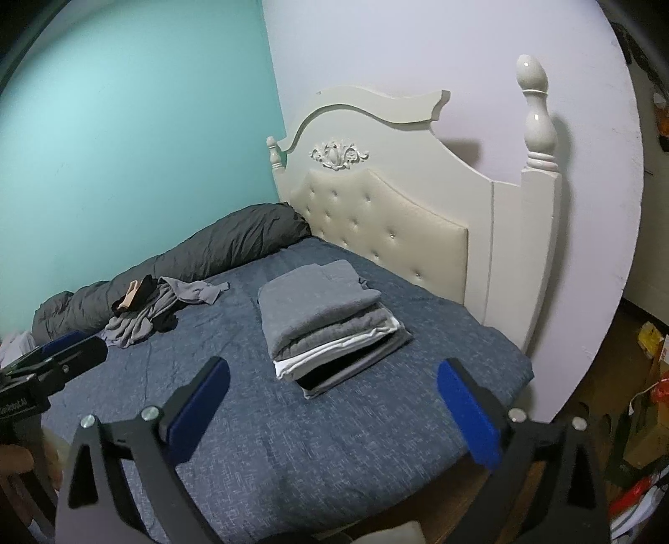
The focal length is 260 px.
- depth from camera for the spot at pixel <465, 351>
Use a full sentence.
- The estimated depth of the spot at pixel <465, 351> from the camera is 478 mm.
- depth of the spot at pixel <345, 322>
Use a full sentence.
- The estimated depth of the spot at pixel <345, 322> from the camera is 494 mm.
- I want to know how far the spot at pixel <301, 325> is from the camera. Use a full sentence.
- The spot at pixel <301, 325> lies at roughly 464 mm from the camera.
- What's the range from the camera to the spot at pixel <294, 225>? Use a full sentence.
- Seen from the camera, the spot at pixel <294, 225> lies at a depth of 1202 mm.
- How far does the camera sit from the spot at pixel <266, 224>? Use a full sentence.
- The picture puts the spot at pixel <266, 224> at a depth of 1182 mm.
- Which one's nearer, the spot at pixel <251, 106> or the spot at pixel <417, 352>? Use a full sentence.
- In this photo, of the spot at pixel <251, 106> and the spot at pixel <417, 352>, the one closer to the camera is the spot at pixel <417, 352>.
